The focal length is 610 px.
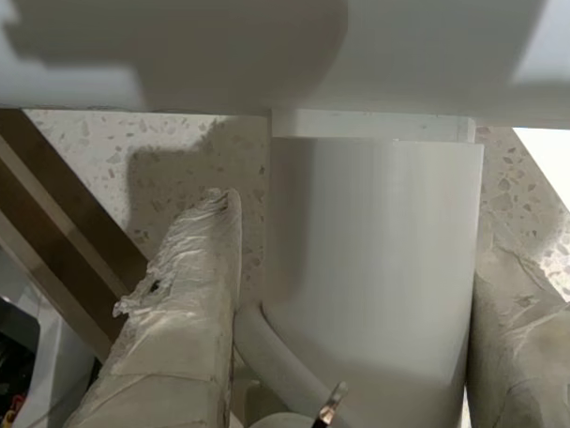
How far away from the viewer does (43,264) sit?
25.97 inches

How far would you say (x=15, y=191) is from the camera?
0.705 metres

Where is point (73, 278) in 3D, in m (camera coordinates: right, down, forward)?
(-0.235, 0.072, 0.680)

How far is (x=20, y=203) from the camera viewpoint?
697 mm

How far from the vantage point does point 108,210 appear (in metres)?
0.833

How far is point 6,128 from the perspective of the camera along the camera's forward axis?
0.768 meters

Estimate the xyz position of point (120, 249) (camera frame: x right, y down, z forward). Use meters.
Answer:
(-0.216, 0.047, 0.803)

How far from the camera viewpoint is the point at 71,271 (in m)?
0.689

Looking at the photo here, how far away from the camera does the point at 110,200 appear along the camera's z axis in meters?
0.828

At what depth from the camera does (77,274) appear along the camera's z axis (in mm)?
691

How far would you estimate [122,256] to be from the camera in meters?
0.796
